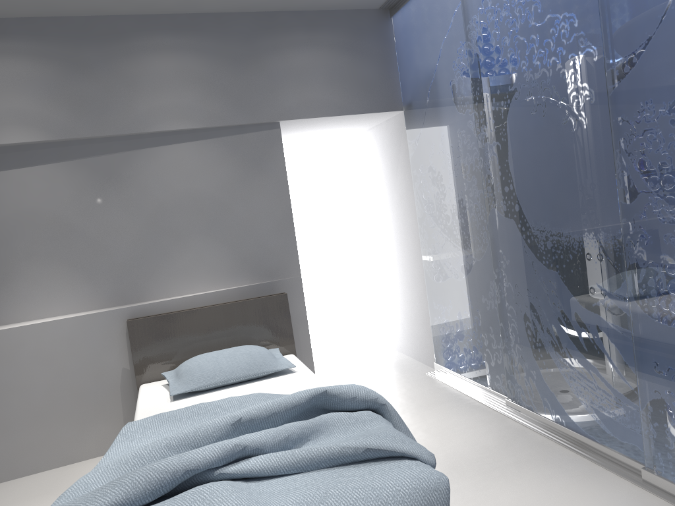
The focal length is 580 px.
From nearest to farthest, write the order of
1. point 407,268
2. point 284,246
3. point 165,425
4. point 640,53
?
1. point 640,53
2. point 165,425
3. point 284,246
4. point 407,268

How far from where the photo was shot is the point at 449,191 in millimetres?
3852

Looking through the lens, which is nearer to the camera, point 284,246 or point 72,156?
point 72,156

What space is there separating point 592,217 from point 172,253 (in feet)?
8.57

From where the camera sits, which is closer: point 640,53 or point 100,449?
point 640,53

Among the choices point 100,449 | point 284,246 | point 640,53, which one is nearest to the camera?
point 640,53

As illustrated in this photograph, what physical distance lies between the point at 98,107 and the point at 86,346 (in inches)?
59.5

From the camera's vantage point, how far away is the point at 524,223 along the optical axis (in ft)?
10.0

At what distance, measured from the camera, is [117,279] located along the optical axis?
3.83m

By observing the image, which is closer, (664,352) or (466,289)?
(664,352)

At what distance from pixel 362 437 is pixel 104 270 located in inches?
95.8

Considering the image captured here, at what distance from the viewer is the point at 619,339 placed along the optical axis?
8.28 feet

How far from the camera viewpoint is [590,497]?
2.44 meters

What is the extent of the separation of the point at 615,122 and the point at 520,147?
2.26ft

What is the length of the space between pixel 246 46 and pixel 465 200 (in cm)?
182

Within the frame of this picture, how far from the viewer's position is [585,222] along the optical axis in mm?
2623

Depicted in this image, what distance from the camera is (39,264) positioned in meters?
3.70

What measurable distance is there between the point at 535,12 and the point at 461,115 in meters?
0.90

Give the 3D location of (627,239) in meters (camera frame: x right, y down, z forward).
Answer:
(1.17, -0.05, 2.36)

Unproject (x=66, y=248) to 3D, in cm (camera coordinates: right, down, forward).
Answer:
(-173, -3, 374)

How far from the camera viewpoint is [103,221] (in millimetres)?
3799

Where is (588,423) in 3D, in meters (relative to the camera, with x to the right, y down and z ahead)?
(1.21, 0.82, 2.81)

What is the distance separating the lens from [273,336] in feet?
12.8
